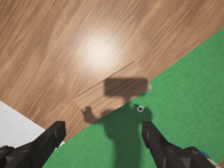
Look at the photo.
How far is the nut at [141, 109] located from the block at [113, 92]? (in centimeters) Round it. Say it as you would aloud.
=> Eight centimetres
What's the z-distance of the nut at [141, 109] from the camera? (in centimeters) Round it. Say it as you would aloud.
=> Twenty-three centimetres
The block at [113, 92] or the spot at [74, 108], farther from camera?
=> The spot at [74, 108]
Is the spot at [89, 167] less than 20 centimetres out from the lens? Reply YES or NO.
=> NO
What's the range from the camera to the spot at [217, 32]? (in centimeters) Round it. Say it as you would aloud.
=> Twenty-one centimetres
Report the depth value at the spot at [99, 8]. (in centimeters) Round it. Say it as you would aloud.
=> Twenty centimetres
